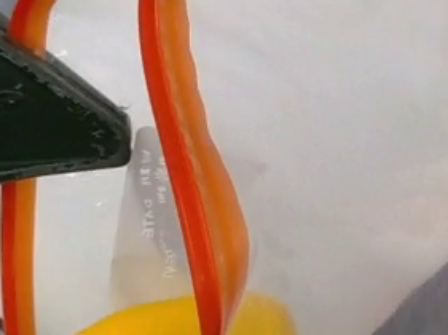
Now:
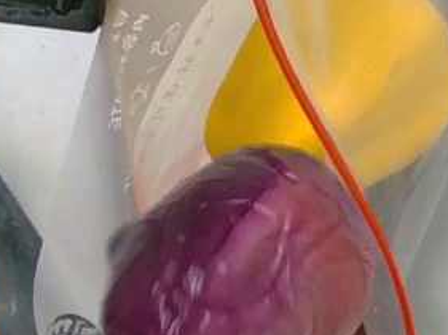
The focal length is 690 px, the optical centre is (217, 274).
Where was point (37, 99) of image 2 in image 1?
[69, 292]
